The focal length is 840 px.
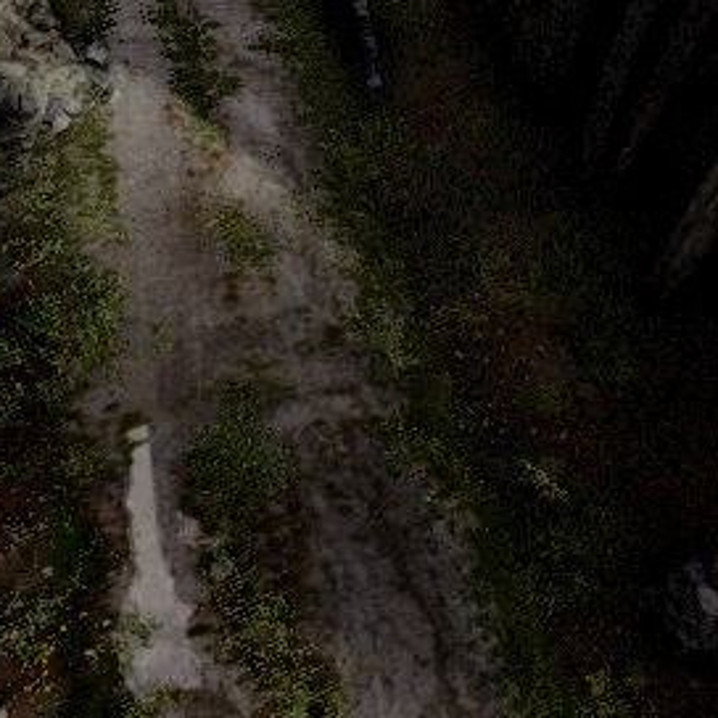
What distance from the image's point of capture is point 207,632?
9.50m

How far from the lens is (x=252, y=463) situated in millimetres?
10513

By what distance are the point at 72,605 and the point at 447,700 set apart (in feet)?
13.1

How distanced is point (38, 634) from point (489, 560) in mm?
4856

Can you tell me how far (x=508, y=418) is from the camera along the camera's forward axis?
11529 millimetres

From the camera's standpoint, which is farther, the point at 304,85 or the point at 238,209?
the point at 304,85

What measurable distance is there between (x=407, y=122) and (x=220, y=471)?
24.0ft

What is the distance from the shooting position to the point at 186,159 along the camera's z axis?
43.5 ft

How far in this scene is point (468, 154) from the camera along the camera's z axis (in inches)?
567

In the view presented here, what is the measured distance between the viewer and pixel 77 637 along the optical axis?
947 cm

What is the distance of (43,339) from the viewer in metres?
11.3

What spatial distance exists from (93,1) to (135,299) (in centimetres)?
689

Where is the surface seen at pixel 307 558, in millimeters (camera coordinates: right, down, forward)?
(-519, 2103, 10078)

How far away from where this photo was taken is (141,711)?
8984mm

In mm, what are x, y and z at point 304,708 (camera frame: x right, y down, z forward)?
(-473, 3317, 9166)

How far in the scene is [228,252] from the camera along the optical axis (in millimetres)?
12299

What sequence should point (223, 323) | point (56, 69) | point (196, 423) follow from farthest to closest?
1. point (56, 69)
2. point (223, 323)
3. point (196, 423)

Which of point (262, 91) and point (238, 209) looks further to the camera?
point (262, 91)

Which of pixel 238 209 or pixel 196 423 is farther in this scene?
pixel 238 209

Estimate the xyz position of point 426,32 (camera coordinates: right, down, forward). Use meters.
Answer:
(1.36, -6.55, 15.90)

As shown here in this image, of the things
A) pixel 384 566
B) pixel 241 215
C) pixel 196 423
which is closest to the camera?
pixel 384 566

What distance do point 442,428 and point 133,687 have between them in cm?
441

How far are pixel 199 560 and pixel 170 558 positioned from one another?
1.02 ft
